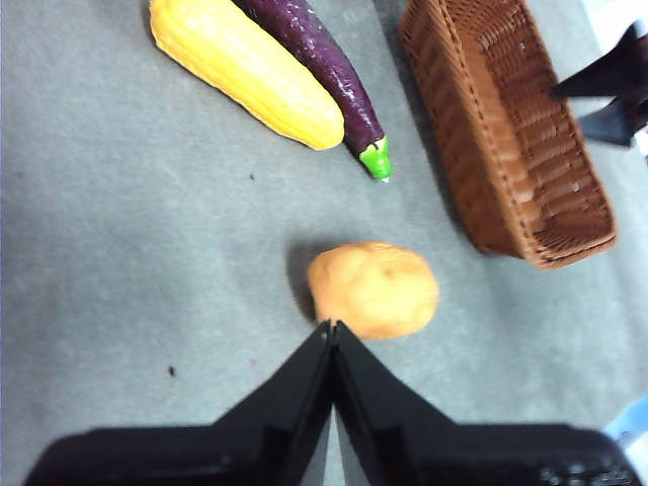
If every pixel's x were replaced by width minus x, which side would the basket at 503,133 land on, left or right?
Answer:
Left
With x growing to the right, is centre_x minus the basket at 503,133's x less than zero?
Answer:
Yes
